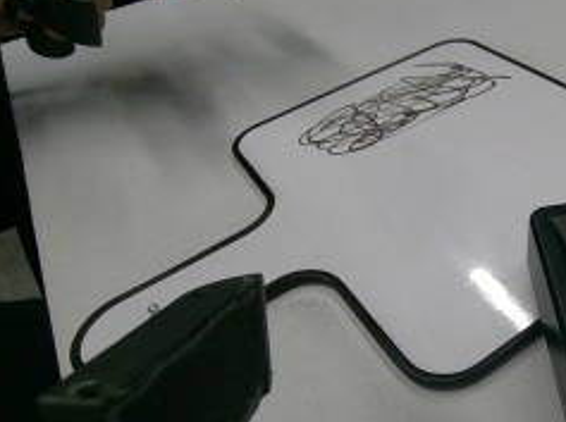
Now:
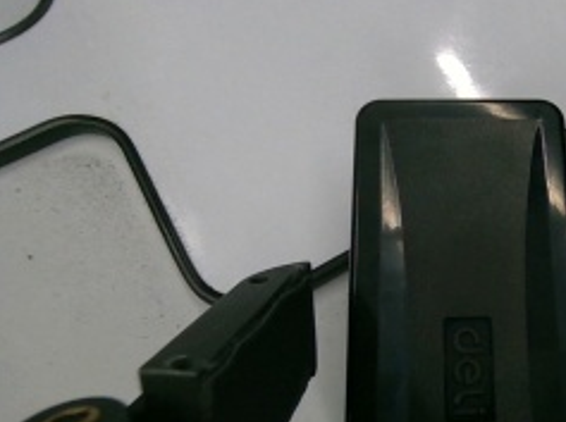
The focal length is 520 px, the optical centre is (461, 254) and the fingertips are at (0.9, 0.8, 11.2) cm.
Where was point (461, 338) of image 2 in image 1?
out of view
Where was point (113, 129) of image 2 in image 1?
[325, 276]
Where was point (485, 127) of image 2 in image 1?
out of view
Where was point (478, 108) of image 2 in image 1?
out of view
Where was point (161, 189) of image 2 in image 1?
[369, 309]
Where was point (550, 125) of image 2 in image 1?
out of view
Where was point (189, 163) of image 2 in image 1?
[387, 289]
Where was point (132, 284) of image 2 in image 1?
[354, 382]
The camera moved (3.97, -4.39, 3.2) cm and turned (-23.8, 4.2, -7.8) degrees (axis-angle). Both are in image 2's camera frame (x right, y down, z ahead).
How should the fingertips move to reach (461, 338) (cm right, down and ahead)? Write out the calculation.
Match in image 1: out of view, so can't triangulate
Estimated depth ~ 10.3 cm
Right of the camera = (x - centre x) * depth / focal length = (461 - 461) * 10.3 / 520 = 0.0 cm
Down from the camera = (y - centre y) * depth / focal length = (338 - 254) * 10.3 / 520 = 1.7 cm
Offset = (right, down, depth) - fingertips = (0.0, 1.7, 10.3) - (0.9, 0.8, 11.2) = (-0.9, 0.9, -0.9) cm
Between the fingers? yes
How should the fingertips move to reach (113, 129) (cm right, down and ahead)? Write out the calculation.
Match in image 1: (325, 276)
Lens distortion: small
Corrected for the turn = (325, 276) rotated by (23.8, -4.2, 7.8) degrees = (284, 24)
Shift in x = 284 - 113 = 171 px
Pixels from centre = 284 - 461 = -177 px
Depth = (focal length * move right - pixels from centre * move ahead) / shift = (520 * 3.97 - (-177) * 3.2) / 171 = (2064.4 - (-566.4)) / 171 = 2630.8 / 171 = 15.4 cm
Right of the camera = (x - centre x) * depth / focal length = (113 - 461) * 15.4 / 520 = -10.3 cm
Down from the camera = (y - centre y) * depth / focal length = (129 - 254) * 15.4 / 520 = -3.7 cm
Offset = (right, down, depth) - fingertips = (-10.3, -3.7, 15.4) - (0.9, 0.8, 11.2) = (-11.2, -4.5, 4.2) cm
Between the fingers? no
